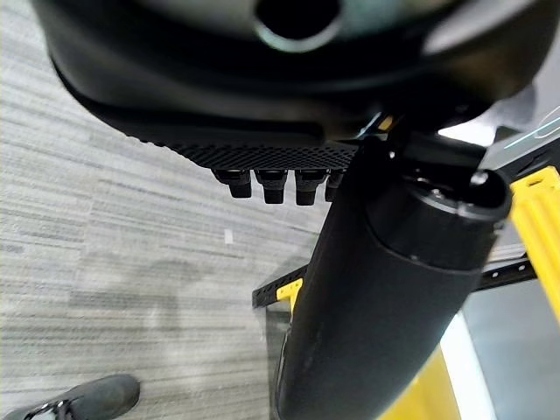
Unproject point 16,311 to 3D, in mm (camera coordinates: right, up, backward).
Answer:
(-455, -155, -429)

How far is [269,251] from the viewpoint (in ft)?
2.468

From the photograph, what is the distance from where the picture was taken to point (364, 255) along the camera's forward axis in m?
0.061

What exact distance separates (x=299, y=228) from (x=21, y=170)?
66.1 centimetres

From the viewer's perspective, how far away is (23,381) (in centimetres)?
40.2

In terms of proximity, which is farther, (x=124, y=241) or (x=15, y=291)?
(x=124, y=241)

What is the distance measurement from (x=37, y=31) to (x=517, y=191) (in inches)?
39.54

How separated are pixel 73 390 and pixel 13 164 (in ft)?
1.405

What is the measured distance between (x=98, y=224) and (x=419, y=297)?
2.108 feet

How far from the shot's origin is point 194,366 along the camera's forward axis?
542mm

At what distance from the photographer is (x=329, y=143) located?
6.6 centimetres

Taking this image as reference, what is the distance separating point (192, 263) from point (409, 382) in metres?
0.606

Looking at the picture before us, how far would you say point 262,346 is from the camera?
634mm

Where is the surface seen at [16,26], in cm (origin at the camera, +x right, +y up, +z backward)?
(-64.3, 44.2, -59.5)

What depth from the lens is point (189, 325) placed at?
0.564m

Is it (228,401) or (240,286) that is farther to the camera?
(240,286)

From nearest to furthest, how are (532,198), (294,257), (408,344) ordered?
(408,344)
(532,198)
(294,257)

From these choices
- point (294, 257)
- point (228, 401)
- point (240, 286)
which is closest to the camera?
point (228, 401)

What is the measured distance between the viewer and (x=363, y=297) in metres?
0.064

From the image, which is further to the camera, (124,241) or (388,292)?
(124,241)

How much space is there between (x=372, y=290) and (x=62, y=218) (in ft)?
2.121

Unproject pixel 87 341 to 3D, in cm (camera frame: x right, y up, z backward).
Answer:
(-36.2, -22.0, -46.5)

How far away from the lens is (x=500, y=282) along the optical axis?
282mm
